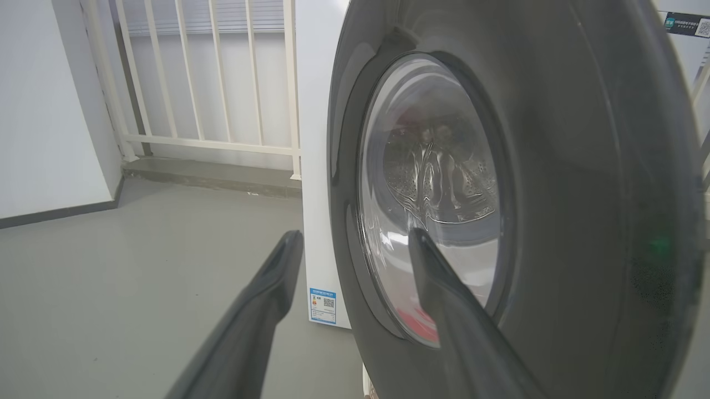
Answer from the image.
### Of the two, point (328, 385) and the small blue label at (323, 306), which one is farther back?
small blue label at (323, 306)

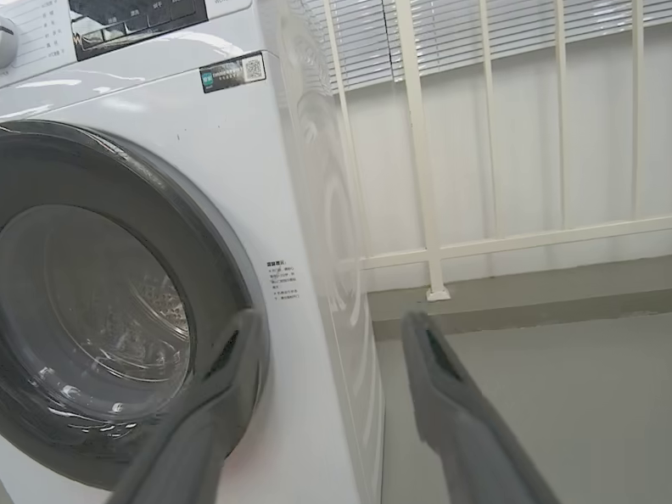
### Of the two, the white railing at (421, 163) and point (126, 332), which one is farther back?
white railing at (421, 163)

